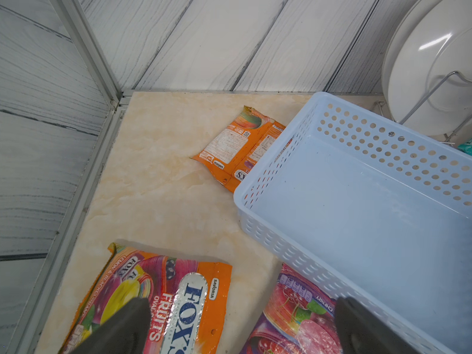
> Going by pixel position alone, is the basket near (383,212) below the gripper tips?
no
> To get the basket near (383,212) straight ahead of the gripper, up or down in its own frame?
down
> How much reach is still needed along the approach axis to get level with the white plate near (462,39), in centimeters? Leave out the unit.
26.2
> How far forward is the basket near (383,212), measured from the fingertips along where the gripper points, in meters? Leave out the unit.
0.197
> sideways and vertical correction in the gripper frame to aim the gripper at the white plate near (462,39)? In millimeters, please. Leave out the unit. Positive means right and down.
[304, -135]
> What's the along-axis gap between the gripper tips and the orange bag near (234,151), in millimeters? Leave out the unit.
266
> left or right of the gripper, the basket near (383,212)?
right
